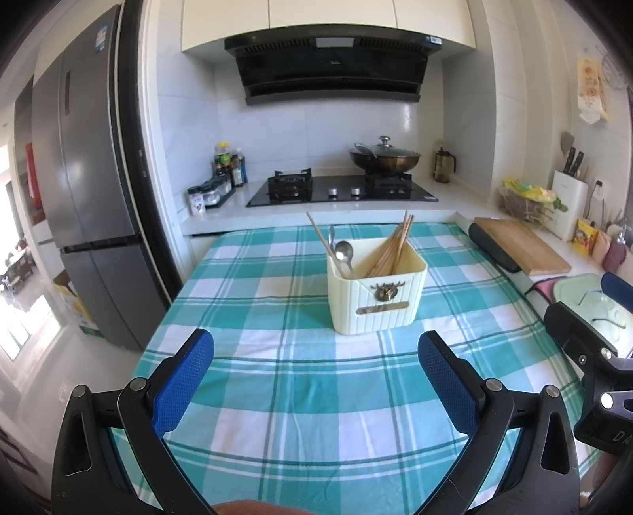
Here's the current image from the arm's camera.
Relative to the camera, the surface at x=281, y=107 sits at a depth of 1088 mm.
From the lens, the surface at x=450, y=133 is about 1043 mm away.
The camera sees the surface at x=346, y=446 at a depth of 252 mm.
